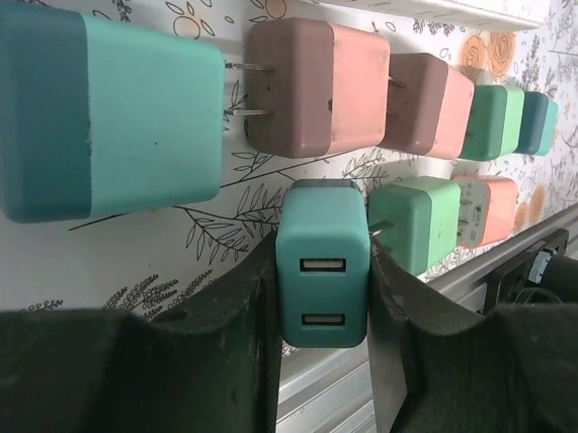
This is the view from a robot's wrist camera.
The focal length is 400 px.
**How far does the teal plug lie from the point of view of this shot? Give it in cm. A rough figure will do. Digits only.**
11

